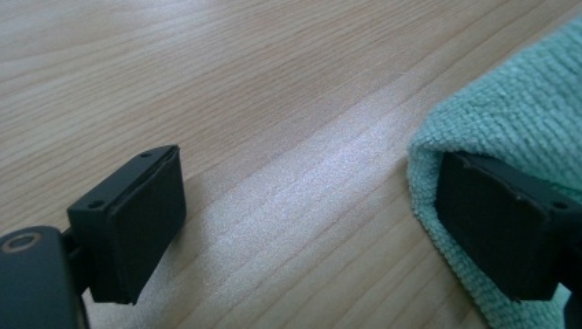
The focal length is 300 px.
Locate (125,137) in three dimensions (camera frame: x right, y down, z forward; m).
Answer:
(-0.062, -0.010, 0.111)

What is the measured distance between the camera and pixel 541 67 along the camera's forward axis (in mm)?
72

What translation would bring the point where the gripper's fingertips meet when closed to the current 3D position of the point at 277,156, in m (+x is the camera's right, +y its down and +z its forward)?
(-0.010, 0.002, 0.001)

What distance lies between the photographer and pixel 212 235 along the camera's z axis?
0.097 metres

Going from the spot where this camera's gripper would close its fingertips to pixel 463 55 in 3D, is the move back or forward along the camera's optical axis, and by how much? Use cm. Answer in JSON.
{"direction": "forward", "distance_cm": 2.5}

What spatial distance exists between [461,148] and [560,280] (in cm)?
3.7

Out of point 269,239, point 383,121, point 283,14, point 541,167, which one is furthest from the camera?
point 283,14

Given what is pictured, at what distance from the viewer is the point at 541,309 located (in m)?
0.076

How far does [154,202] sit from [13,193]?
0.216ft

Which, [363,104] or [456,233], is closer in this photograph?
[456,233]

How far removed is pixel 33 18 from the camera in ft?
0.442

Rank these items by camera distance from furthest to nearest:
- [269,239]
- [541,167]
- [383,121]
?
[383,121]
[269,239]
[541,167]

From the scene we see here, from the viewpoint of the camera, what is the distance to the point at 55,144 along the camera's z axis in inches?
4.28

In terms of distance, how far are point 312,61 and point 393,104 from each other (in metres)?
0.039

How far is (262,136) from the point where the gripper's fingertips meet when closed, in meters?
0.017

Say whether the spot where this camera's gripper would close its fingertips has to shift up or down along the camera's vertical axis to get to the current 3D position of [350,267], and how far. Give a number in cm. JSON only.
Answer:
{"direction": "down", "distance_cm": 3.7}

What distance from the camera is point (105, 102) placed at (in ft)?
0.384

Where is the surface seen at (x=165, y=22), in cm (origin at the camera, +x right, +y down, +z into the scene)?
(-5.8, -6.5, 13.6)

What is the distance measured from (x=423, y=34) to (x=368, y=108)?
0.052 metres

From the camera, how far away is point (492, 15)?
144 millimetres

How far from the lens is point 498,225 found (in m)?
0.067

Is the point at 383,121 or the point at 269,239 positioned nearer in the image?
the point at 269,239

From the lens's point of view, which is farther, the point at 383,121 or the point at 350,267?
the point at 383,121

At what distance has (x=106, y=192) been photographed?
0.065 metres

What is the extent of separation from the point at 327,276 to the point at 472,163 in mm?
52

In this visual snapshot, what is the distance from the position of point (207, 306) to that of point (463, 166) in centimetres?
8.2

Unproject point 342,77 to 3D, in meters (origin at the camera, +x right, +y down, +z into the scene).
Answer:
(0.022, -0.037, 0.125)
